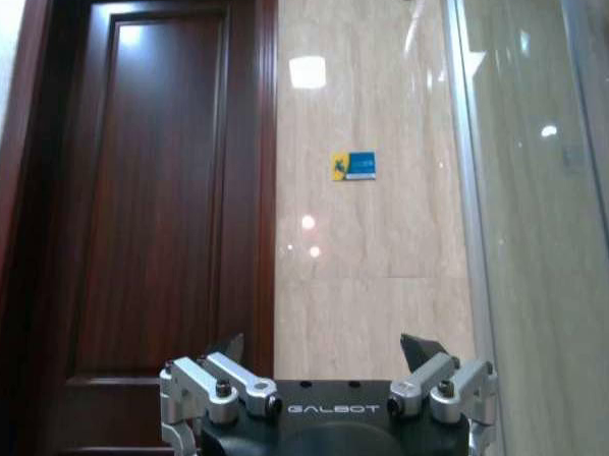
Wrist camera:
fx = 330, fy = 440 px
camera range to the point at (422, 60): 93.2 cm
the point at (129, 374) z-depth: 90.8 cm
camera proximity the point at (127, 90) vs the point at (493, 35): the point at (493, 35)
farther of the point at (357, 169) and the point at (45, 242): the point at (45, 242)
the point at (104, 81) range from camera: 112.1 cm
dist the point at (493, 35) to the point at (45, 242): 137.3 cm
